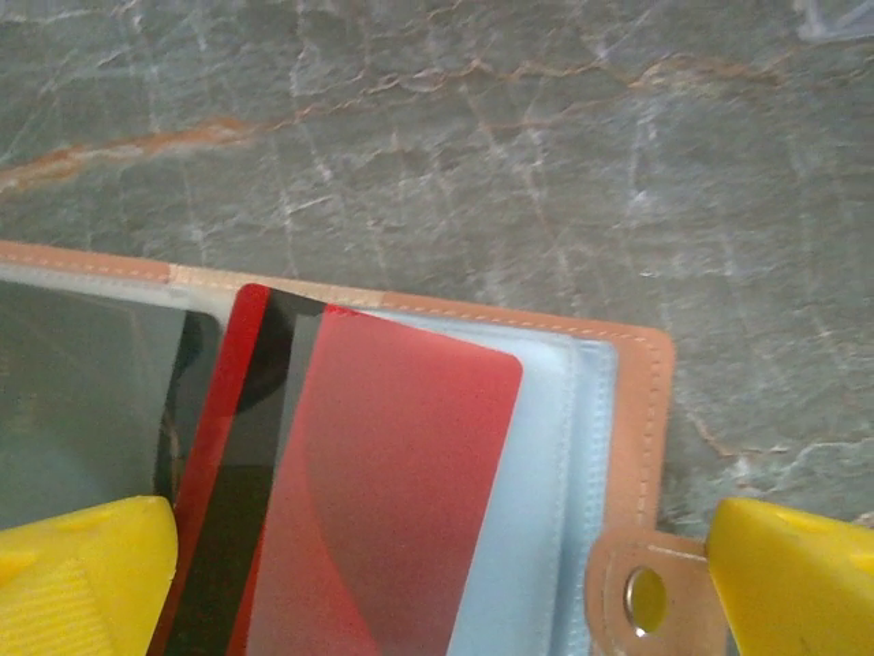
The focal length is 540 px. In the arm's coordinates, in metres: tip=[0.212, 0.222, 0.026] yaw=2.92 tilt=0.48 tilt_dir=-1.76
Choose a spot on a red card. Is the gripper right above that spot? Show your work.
Red card: pixel (383, 492)
Spot straight below the gripper: (444, 520)
Error right in the image ~ -0.012 m
Error up in the image ~ 0.006 m
Image right, in the arm's axes = (cos(yaw), sin(yaw)) = (cos(2.92), sin(2.92)) = (-0.976, 0.220)
Image up, in the arm's axes = (-sin(yaw), cos(yaw)) = (-0.220, -0.976)
Move = error right * image right + error up * image up = -0.012 * (-0.976, 0.220) + 0.006 * (-0.220, -0.976) = (0.010, -0.008) m
New position = tip + move = (0.212, 0.222) + (0.010, -0.008) = (0.222, 0.214) m
Length of the move = sqrt(0.010**2 + (-0.008)**2) = 0.013 m
Lined up (within 0.02 m)? 0.013 < 0.02, so yes
